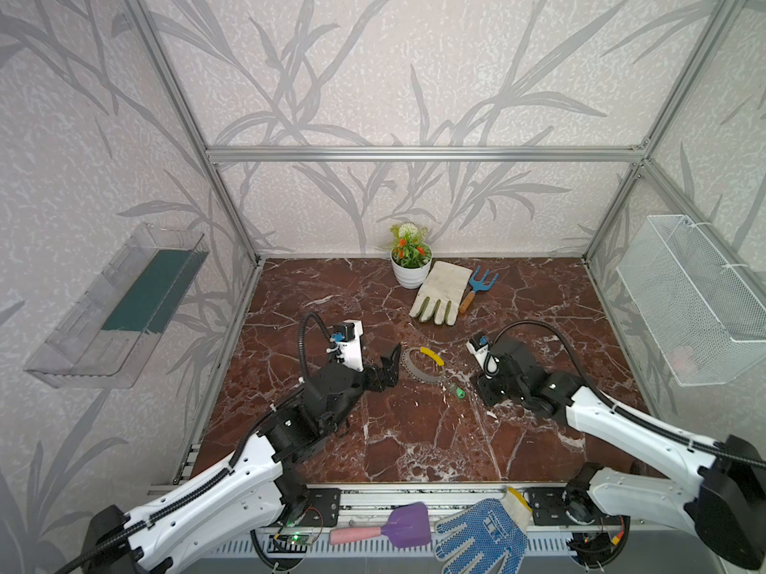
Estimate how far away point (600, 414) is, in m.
0.53
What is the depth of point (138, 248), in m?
0.75
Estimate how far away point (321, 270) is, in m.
1.21
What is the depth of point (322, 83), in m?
0.85
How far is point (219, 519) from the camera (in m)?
0.55
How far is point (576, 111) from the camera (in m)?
0.91
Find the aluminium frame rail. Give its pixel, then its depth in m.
(613, 155), 0.979 m
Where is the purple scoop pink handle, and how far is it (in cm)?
(408, 526), 72.3 cm
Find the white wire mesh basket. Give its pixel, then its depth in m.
(702, 333), 0.790 m
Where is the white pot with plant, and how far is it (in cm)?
(411, 256), 103.4 cm
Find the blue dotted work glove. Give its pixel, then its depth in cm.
(489, 536), 71.4 cm
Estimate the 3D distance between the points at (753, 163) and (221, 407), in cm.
130.9
